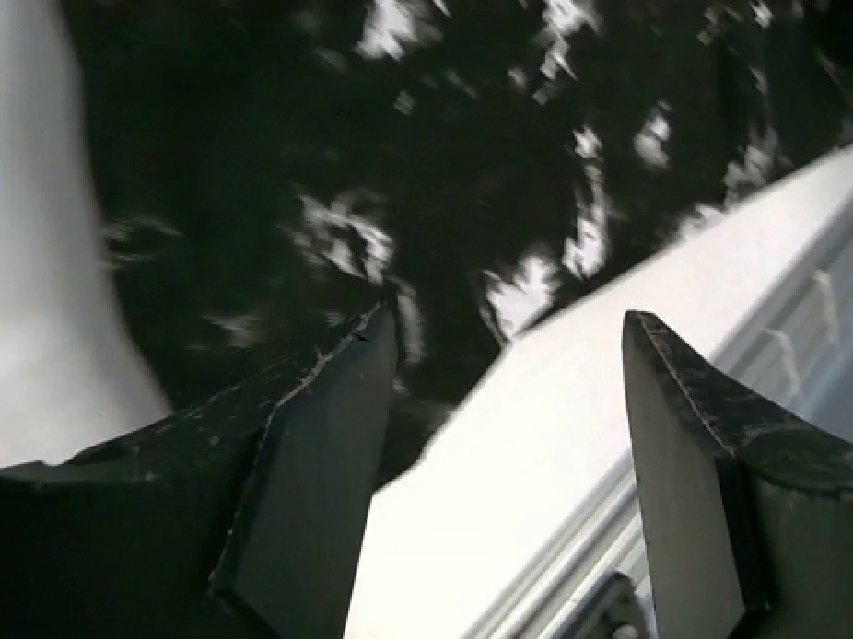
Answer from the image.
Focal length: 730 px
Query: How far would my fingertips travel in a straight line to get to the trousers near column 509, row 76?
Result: 147 millimeters
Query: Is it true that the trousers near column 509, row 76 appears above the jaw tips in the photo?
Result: yes
